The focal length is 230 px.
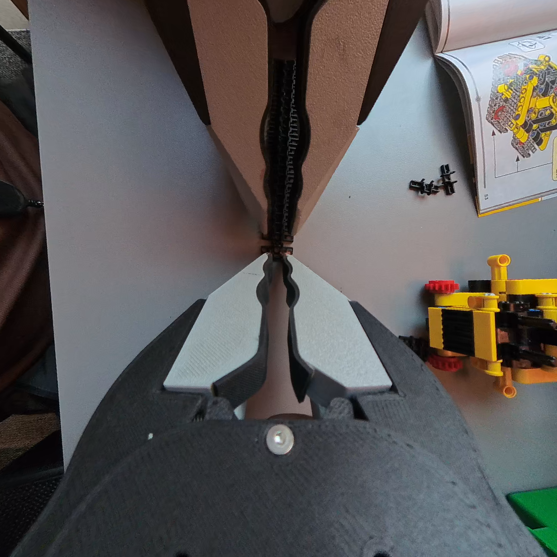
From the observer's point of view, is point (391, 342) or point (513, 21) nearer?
point (391, 342)

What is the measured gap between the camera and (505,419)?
0.535 feet

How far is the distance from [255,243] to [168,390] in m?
0.107

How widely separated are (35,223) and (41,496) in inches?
8.83

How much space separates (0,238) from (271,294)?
0.754 feet

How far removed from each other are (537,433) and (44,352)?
1.443ft

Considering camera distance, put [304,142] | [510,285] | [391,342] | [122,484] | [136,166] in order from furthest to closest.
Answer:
[136,166]
[510,285]
[304,142]
[391,342]
[122,484]

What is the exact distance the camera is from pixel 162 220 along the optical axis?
0.496 feet

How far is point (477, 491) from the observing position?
4.6cm

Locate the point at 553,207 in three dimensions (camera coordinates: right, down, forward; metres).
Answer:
(0.200, -0.051, 0.170)

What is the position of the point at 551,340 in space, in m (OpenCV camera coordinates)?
(0.132, 0.030, 0.113)

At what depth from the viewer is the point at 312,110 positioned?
94mm

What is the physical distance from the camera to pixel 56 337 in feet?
0.473

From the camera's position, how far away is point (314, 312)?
0.296ft

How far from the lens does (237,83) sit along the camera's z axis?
8.6 centimetres

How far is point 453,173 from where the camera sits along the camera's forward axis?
0.544ft

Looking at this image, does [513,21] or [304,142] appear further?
[513,21]

